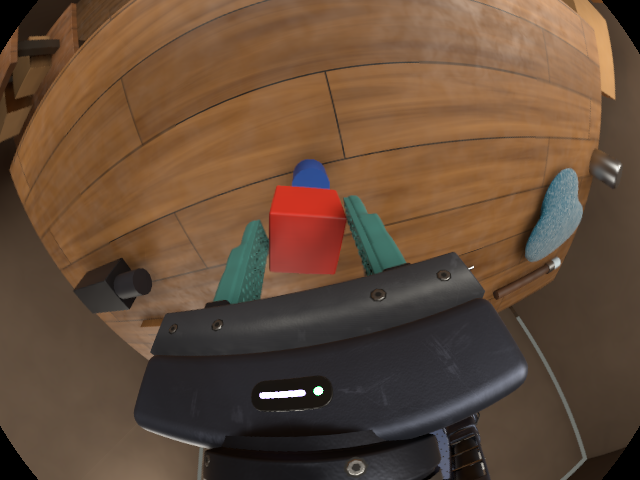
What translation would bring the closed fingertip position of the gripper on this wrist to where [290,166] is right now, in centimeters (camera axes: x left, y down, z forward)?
(3.2, -9.2, 15.5)

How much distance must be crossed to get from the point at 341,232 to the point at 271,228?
0.046 meters

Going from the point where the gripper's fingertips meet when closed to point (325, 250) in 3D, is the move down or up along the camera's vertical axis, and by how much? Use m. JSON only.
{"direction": "down", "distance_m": 0.021}

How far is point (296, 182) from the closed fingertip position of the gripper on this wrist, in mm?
133

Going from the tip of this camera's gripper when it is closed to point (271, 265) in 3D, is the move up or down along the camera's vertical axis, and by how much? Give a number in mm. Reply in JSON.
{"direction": "down", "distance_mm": 32}

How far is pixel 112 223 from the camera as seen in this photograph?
1.041ft

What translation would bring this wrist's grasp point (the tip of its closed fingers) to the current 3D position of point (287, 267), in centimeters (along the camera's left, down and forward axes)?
(1.3, 3.3, 0.8)

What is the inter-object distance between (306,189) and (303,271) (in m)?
0.064

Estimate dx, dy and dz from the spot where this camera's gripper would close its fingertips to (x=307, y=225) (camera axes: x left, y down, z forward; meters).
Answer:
(-0.003, 0.004, -0.011)

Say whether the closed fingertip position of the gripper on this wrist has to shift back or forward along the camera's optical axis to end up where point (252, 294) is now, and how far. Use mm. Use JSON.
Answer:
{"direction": "back", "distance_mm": 48}

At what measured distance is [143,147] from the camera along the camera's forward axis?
0.835 feet

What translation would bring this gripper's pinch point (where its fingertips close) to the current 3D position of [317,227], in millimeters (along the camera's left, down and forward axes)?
(-9, 5, -9)

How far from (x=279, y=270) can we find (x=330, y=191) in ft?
0.241

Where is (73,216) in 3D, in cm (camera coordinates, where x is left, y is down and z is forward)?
(57.8, -5.5, 28.8)

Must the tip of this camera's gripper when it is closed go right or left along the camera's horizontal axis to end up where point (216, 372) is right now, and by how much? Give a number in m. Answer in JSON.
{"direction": "left", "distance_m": 0.017}

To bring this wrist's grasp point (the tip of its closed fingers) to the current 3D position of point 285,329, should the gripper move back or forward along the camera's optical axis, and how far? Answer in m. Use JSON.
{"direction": "back", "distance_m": 0.095}

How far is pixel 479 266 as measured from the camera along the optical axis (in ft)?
1.537

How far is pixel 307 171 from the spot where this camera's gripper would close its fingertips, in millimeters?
132

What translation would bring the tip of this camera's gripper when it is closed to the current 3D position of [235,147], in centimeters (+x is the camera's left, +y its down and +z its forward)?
(10.9, -11.7, 13.0)

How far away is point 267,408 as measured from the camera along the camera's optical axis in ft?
0.124
